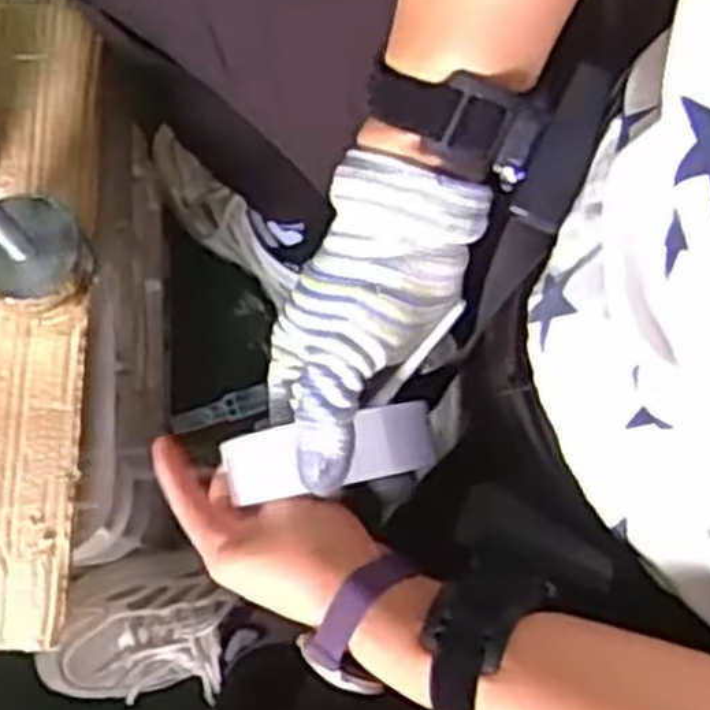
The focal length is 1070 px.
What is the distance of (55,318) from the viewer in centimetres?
60.7

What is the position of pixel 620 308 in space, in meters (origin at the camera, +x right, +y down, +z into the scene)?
(0.104, -0.018, 0.433)

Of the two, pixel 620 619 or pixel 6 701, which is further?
pixel 6 701

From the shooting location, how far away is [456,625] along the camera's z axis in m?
0.45

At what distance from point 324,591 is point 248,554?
1.70 inches

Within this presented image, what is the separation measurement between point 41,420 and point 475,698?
291 millimetres

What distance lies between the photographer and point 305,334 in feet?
1.56

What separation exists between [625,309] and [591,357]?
0.080ft

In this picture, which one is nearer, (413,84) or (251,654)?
(413,84)

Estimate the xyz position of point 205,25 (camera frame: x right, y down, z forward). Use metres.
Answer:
(-0.080, -0.177, 0.571)

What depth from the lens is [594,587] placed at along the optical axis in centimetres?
47.4

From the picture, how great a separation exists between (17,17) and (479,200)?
0.36 meters

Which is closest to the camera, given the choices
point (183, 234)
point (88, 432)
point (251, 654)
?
point (88, 432)

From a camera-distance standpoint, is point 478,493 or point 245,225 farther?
point 245,225

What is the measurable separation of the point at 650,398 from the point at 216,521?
21.6 cm

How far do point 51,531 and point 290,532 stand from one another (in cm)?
16.1

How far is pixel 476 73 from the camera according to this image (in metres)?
0.46

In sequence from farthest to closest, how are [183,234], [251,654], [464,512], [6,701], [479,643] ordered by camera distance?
[183,234] → [6,701] → [251,654] → [464,512] → [479,643]

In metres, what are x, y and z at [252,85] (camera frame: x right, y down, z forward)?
(-0.057, -0.148, 0.589)

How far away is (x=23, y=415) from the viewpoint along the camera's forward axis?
59.8 centimetres

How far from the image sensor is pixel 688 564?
17.95 inches

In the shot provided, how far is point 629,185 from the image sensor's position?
1.416 ft

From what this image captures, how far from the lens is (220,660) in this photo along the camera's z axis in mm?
740
